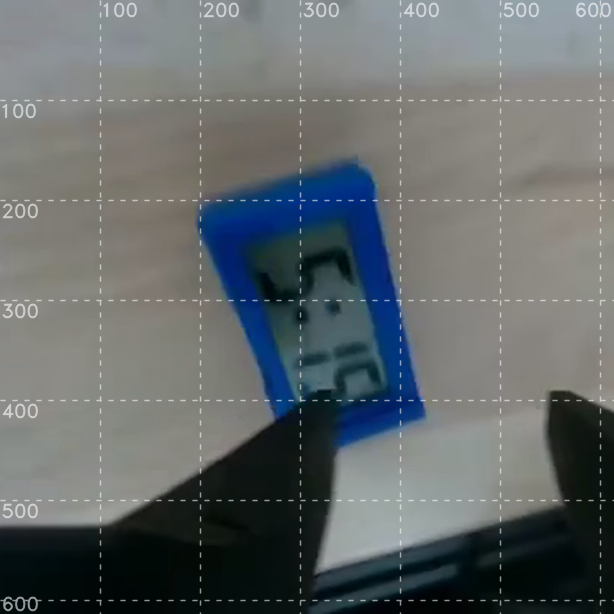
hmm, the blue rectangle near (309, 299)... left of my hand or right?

left

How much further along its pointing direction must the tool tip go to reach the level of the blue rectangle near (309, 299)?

8 mm

